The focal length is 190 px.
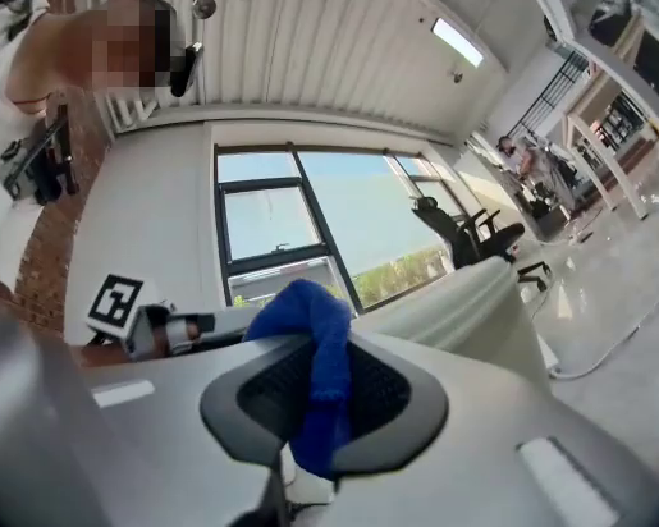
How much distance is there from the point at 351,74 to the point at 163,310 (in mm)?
2813

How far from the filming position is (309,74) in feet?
5.149

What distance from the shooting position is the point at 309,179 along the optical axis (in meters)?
2.035

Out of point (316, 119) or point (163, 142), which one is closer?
point (163, 142)

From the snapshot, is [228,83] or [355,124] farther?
[355,124]

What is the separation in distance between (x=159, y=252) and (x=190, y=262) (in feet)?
0.761

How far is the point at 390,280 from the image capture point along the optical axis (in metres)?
1.819

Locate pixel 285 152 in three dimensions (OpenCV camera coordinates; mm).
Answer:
(-545, -1351, 2106)

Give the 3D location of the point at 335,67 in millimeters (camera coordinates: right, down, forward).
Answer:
(69, -2237, 1550)

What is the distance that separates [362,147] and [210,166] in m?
2.227

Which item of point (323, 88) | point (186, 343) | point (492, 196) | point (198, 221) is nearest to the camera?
point (186, 343)

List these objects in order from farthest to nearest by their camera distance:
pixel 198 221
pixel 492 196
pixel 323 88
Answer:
pixel 492 196
pixel 323 88
pixel 198 221

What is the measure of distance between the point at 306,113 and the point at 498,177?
292.3 cm

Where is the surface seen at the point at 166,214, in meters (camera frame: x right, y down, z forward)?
(-1.152, -0.312, 1.102)

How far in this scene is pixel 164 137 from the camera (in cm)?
130.6

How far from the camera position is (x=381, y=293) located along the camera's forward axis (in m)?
1.733

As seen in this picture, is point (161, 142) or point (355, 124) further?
point (355, 124)

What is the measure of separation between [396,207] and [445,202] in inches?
43.54

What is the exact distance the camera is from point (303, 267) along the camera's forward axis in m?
1.634

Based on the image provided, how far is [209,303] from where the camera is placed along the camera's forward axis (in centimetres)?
101.4

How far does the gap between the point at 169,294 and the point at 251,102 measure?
84.72 inches

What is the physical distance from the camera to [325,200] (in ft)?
6.514

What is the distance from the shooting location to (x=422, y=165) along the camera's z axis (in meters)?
3.024
